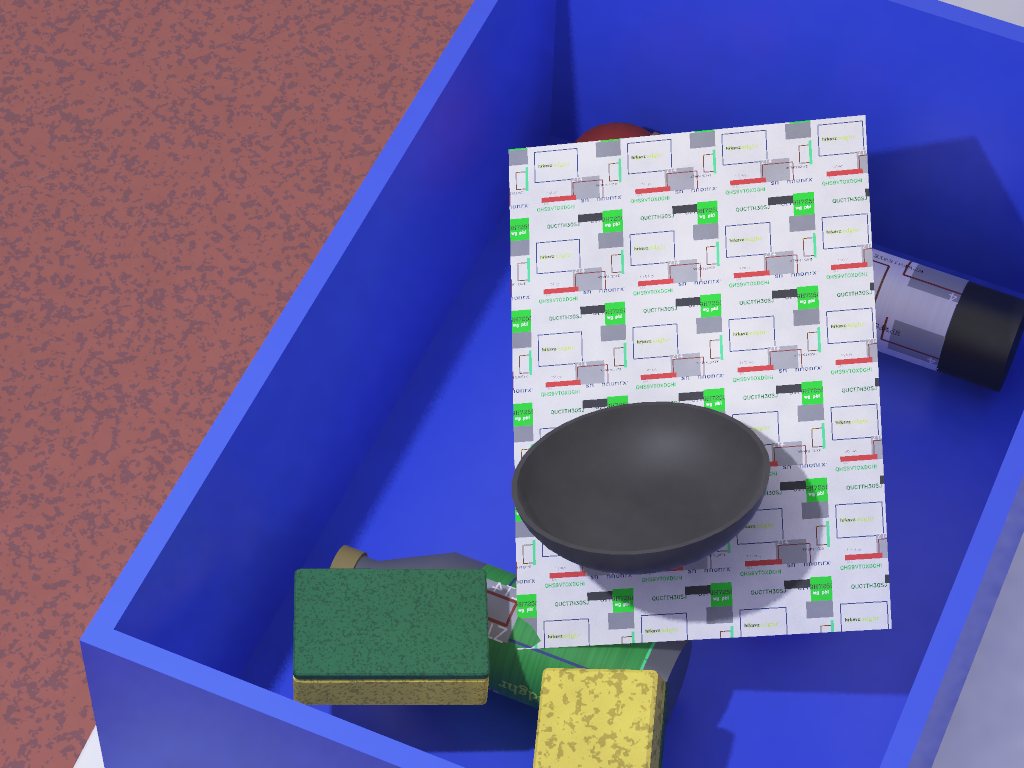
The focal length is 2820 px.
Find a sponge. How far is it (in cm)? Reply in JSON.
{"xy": [390, 637], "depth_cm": 153.9}
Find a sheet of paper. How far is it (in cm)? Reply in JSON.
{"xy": [723, 327], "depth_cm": 160.3}
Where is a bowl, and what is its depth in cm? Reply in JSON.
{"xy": [641, 486], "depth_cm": 158.5}
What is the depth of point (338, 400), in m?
1.640
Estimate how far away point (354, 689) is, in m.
1.536
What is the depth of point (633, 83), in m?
1.825
